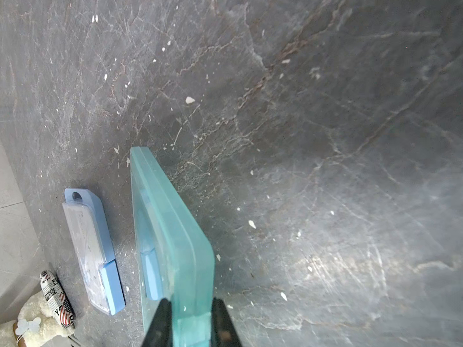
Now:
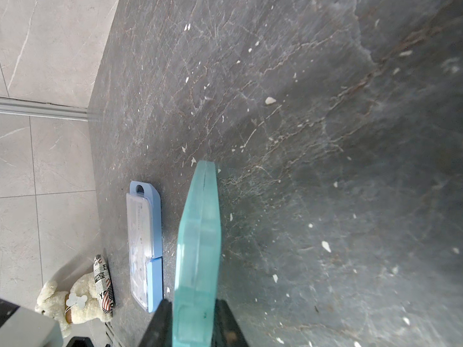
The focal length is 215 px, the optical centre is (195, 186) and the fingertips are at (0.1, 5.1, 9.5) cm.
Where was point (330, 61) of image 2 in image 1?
[233, 64]
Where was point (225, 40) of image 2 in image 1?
[137, 37]
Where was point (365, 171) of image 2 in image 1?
[271, 160]
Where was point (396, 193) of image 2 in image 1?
[293, 175]
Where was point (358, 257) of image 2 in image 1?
[275, 228]
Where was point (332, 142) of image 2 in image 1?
[244, 136]
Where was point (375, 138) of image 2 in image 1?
[274, 132]
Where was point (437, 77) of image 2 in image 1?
[308, 82]
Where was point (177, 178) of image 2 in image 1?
[114, 180]
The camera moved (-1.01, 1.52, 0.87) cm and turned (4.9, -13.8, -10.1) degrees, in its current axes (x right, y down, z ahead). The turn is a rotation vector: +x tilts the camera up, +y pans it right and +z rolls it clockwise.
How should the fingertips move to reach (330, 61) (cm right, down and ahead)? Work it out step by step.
In image 1: (233, 64)
Lens distortion: small
With the camera's turn undone = (233, 64) rotated by (-4.9, 13.8, 10.1) degrees = (308, 91)
Parallax in y = 91 - 61 = 30 px
Pixels from centre = 91 - 186 = -95 px
Depth = (focal length * move down - pixels from centre * move ahead) / parallax = (215 * 1.52 - (-95) * 0.87) / 30 = (326.8 - (-82.65)) / 30 = 409.45 / 30 = 13.6 cm
Right of the camera ≈ 8.6 cm
Down from the camera ≈ -7.4 cm
From the fingertips = (right, down, depth) - fingertips = (8.6, -7.4, 13.6) - (0.1, 5.1, 9.5) = (8.5, -12.5, 4.1) cm
Would closing now pinch that exact spot? no
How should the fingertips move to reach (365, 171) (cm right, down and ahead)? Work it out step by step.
In image 1: (271, 160)
Lens distortion: small
With the camera's turn undone = (271, 160) rotated by (-4.9, 13.8, 10.1) degrees = (338, 197)
Parallax in x = 338 - 365 = -27 px
Pixels from centre = 338 - 195 = 143 px
Depth = (focal length * move right - pixels from centre * move ahead) / parallax = (215 * (-1.01) - 143 * 0.87) / (-27) = (-217.15 - 124.41) / (-27) = -341.56 / (-27) = 12.7 cm
Right of the camera ≈ 10.2 cm
Down from the camera ≈ -0.8 cm
From the fingertips = (right, down, depth) - fingertips = (10.2, -0.8, 12.7) - (0.1, 5.1, 9.5) = (10.1, -5.9, 3.2) cm
Would closing now pinch that exact spot? no
